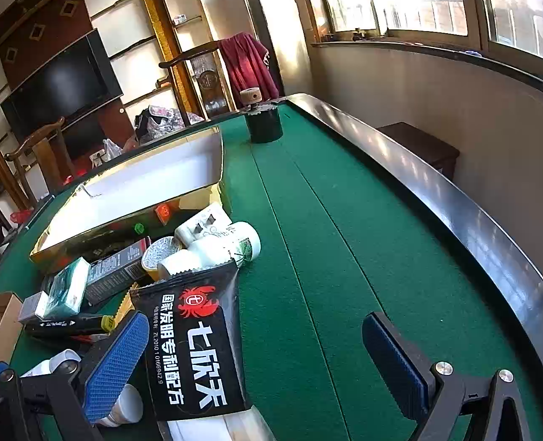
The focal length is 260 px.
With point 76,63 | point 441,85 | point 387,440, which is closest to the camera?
point 387,440

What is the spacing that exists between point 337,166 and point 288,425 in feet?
0.979

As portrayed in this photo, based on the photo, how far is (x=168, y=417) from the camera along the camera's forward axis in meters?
0.090

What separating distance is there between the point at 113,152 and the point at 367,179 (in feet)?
6.282

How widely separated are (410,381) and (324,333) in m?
0.108

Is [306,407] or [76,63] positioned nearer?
[306,407]

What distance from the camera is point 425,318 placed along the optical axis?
155 millimetres

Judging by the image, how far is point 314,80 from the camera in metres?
1.763

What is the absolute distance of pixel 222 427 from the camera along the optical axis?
3.50 inches

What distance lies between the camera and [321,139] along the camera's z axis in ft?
1.344

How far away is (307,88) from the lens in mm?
1753

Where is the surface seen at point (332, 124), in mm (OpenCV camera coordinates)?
(111, -175, 438)

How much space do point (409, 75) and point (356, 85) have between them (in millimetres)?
460

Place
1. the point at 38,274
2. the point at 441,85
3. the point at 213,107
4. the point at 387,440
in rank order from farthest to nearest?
the point at 213,107 → the point at 441,85 → the point at 38,274 → the point at 387,440

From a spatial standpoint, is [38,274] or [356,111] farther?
[356,111]

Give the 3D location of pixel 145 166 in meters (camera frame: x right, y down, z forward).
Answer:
(-0.233, -0.105, 0.434)

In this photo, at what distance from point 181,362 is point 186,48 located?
222.6 cm

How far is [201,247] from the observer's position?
19.2cm

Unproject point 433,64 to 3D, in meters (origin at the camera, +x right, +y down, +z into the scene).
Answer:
(0.657, -0.635, 0.748)

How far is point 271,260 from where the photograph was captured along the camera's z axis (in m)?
0.230

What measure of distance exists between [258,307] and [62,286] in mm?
200

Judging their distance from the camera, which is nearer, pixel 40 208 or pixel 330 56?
pixel 40 208

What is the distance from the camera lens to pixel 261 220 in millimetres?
276
